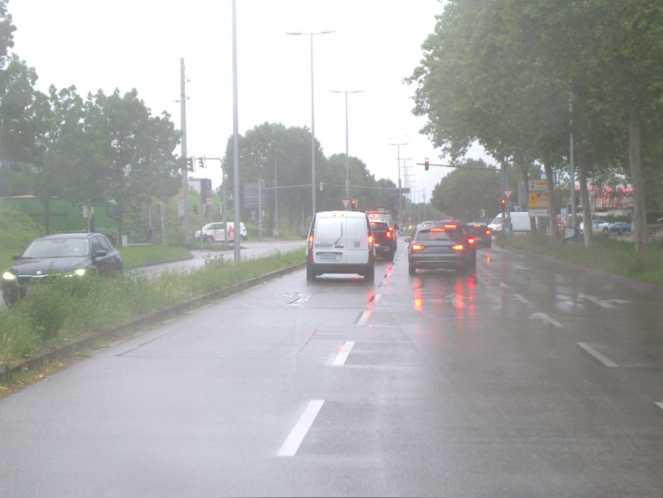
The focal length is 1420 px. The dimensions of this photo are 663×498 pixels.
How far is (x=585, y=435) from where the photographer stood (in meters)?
10.5

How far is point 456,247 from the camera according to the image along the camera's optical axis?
41.0 m

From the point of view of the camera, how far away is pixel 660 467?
30.8 feet

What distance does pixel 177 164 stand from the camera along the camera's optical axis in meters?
75.7

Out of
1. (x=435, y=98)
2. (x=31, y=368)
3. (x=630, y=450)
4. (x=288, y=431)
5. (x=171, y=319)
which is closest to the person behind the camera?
(x=630, y=450)

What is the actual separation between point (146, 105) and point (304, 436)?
220ft

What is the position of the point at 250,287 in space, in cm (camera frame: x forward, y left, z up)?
(3030, 174, -81)

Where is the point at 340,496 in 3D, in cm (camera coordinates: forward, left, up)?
(823, -5, -142)

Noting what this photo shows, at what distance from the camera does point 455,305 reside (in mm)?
40997

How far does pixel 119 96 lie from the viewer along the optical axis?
76643 mm

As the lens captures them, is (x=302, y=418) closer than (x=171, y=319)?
Yes

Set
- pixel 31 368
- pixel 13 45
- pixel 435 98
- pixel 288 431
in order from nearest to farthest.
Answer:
pixel 288 431
pixel 31 368
pixel 13 45
pixel 435 98

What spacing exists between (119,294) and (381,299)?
15.8 m

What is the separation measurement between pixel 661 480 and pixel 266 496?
8.07 ft

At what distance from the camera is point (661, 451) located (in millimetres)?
9704

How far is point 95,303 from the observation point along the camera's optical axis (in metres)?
17.6

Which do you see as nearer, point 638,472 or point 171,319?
point 638,472

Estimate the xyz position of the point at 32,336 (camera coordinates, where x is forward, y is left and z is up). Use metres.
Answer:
(14.53, 3.06, -0.89)

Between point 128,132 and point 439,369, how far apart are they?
205ft

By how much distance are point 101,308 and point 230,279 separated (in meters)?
10.4

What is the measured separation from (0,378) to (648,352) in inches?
312

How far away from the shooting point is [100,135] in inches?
2472

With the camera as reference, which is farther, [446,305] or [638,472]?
[446,305]
